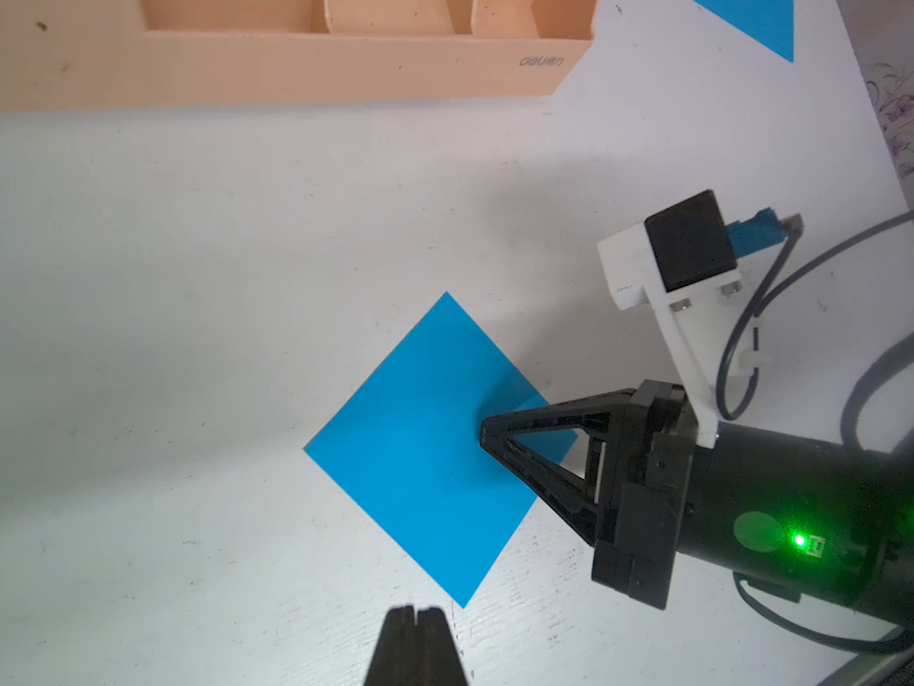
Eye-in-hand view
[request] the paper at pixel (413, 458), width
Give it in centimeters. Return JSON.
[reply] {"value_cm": 11.7}
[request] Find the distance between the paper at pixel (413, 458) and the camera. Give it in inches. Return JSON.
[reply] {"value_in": 9.6}
